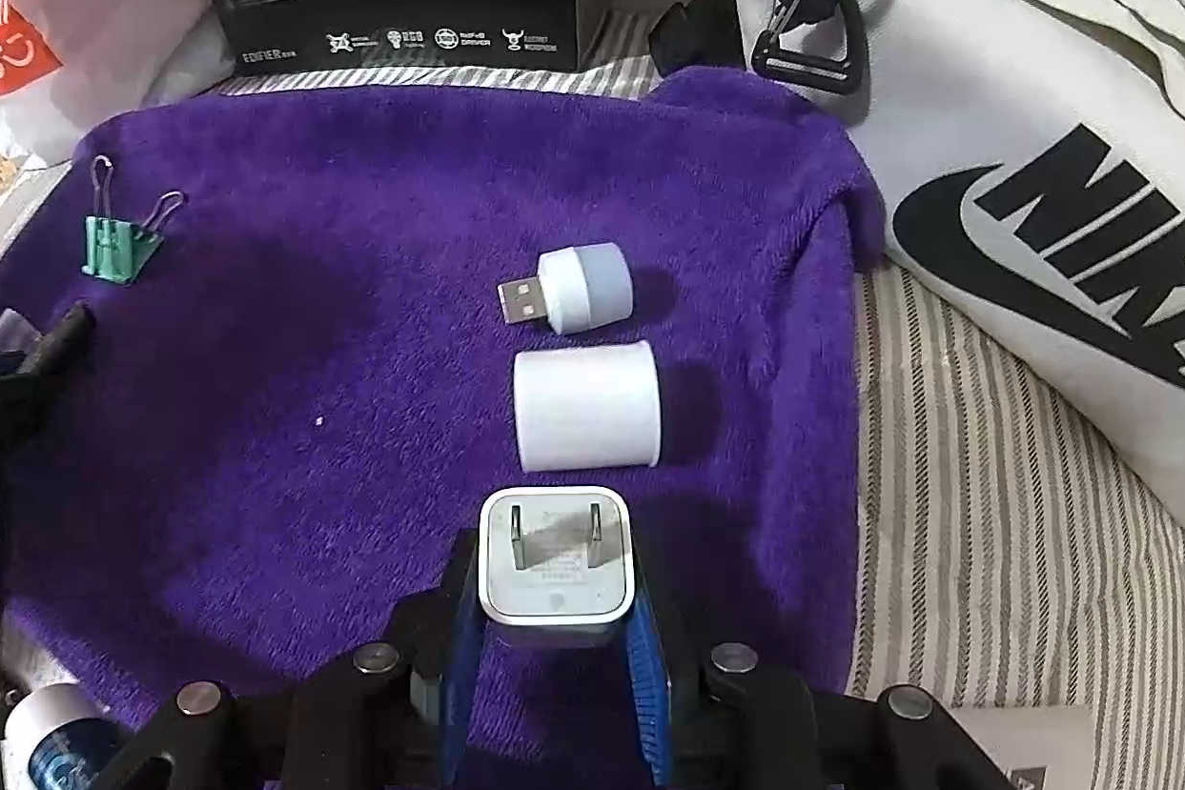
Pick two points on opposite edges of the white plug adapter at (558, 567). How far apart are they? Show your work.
Physical size ≈ 2.7 cm
Edges: (479, 567), (634, 567)
Apparent size = 634 - 479 = 155 px
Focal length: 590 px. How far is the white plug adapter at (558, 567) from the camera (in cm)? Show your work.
Distance from the camera = focal length * physical size / apparent size = 590 * 2.7 / 155 = 10.3 cm
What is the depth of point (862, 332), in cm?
17.0
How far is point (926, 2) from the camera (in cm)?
10.3
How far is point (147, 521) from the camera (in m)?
0.143
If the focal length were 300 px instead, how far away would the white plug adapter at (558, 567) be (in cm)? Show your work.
Distance from the camera = focal length * physical size / apparent size = 300 * 2.7 / 155 = 5.2 cm
